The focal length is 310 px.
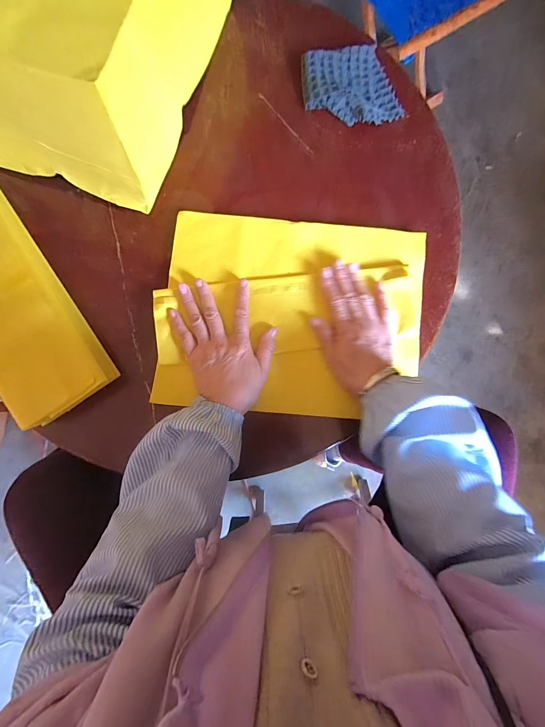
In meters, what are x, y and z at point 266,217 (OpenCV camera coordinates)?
(-0.009, -0.218, 0.458)

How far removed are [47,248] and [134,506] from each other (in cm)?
38.1

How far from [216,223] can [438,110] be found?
3.557 feet

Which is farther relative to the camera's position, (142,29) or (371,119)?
(371,119)

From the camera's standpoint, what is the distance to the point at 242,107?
1.509 ft

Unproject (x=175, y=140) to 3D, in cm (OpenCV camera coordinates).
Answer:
(-13.8, -31.7, 43.7)

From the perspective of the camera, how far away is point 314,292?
0.419 m

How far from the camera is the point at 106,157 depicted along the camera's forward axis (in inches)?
13.66

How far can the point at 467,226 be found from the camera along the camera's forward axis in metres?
1.033

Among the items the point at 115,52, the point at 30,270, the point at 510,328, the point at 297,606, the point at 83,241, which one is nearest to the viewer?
the point at 297,606

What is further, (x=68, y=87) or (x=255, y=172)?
(x=255, y=172)

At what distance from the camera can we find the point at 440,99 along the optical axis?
996 mm

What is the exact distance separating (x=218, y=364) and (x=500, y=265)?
1065mm

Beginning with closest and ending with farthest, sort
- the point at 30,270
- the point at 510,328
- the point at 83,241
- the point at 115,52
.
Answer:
the point at 115,52 < the point at 30,270 < the point at 83,241 < the point at 510,328

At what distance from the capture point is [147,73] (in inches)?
12.50

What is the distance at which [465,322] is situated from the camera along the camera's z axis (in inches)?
38.39

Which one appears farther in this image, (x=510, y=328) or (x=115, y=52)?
(x=510, y=328)

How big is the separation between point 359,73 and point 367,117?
7.4cm

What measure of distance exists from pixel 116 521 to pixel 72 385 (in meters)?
0.170

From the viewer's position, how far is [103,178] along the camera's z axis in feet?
1.284

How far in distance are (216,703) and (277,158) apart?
0.571 metres

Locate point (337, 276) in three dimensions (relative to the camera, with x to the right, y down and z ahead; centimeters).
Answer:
(8.8, -11.8, 41.8)

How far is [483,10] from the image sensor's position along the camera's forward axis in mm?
755
